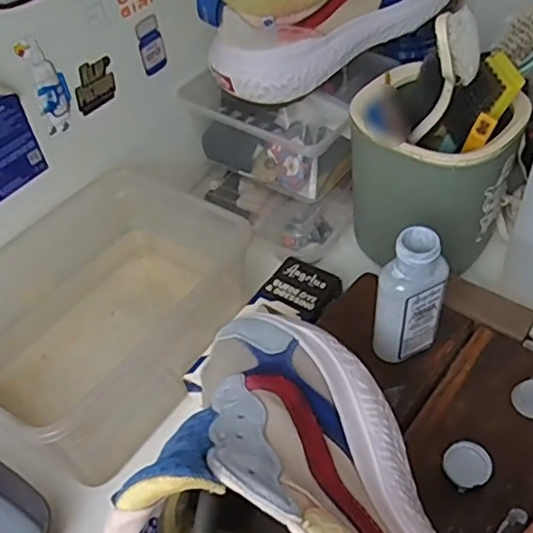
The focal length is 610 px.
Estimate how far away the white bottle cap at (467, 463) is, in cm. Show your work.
Edge pixels: (441, 465), (493, 465)
Real size ≈ 3.2 cm
Apparent size = 493 - 441 = 52 px
Distance from the camera = focal length · real size / apparent size = 610 · 3.2 / 52 = 37.5 cm
